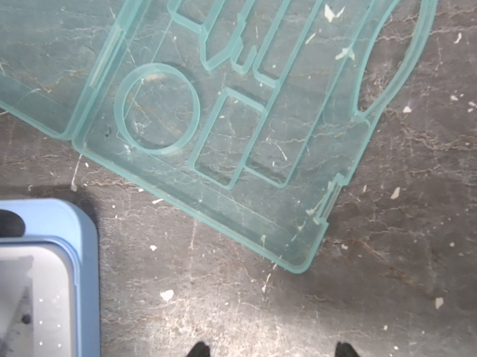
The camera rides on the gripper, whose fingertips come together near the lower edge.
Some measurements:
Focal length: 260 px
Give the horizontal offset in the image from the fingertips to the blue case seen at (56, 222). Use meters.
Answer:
0.119 m to the left
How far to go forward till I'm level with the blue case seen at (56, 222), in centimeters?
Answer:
~5.8 cm
